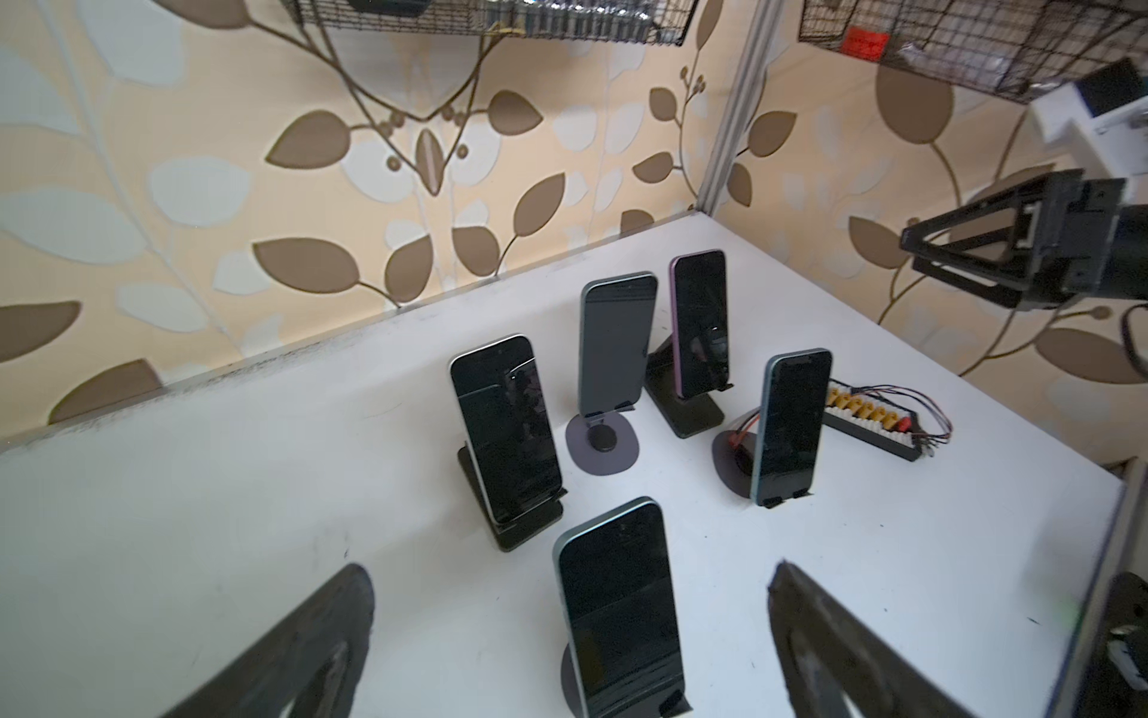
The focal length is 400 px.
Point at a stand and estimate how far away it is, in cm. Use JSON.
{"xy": [512, 534], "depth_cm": 37.6}
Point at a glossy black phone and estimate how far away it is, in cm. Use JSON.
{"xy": [492, 372], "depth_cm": 31.3}
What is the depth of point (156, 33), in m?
0.32
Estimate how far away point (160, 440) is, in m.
0.41
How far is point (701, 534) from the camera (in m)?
0.40
